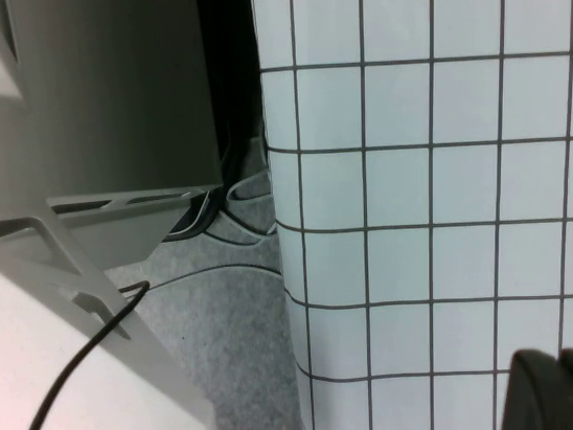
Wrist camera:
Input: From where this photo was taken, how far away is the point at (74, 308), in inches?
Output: 13.9 in
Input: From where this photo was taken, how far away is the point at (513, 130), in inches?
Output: 14.8 in
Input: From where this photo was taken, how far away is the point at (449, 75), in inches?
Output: 14.6 in
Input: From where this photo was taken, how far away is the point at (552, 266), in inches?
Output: 15.4 in
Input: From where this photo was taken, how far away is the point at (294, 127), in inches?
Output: 14.8 in
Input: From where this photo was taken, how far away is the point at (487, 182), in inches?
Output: 15.0 in
